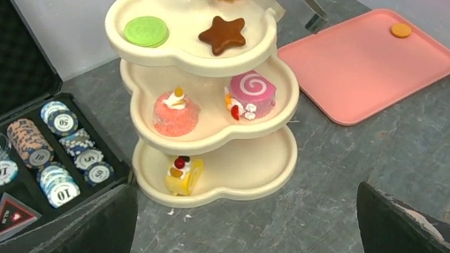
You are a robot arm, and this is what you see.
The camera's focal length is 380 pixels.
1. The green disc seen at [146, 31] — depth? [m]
about 0.393m
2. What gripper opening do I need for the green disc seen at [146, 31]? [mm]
about 45mm
